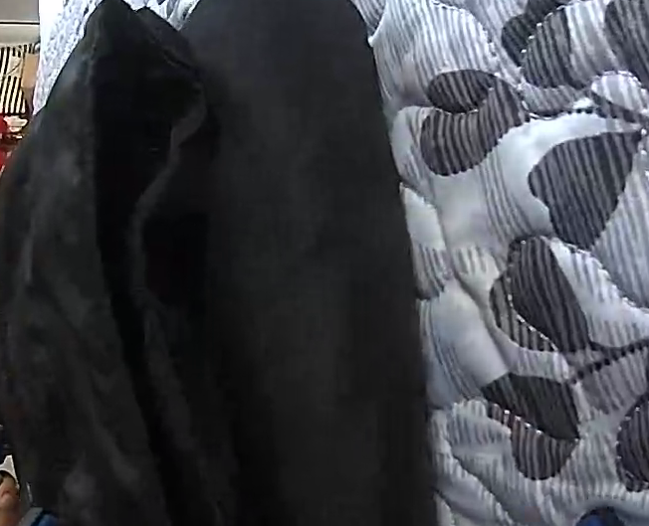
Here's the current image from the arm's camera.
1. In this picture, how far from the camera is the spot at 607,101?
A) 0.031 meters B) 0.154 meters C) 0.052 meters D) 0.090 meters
D)
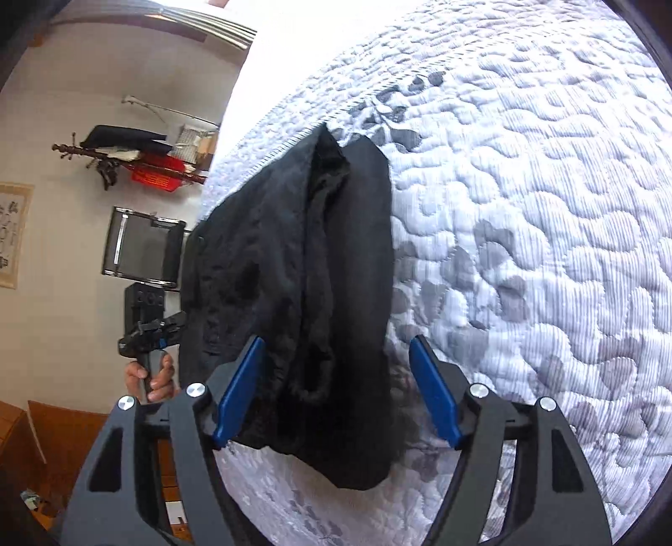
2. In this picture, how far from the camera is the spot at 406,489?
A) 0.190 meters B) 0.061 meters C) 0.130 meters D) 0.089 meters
C)
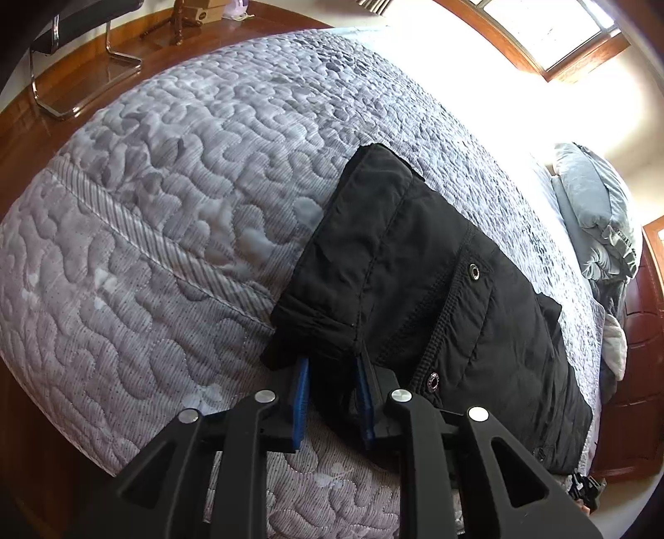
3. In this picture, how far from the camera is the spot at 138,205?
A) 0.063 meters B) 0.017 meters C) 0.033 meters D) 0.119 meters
D)
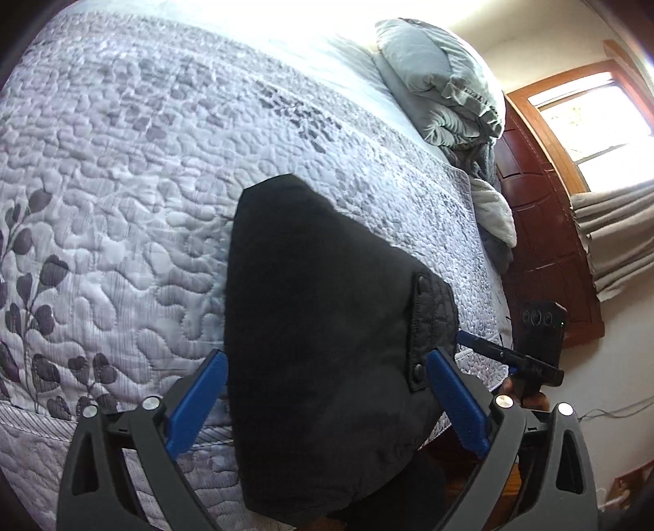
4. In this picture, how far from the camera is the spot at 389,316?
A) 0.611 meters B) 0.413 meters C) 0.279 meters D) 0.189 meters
D)
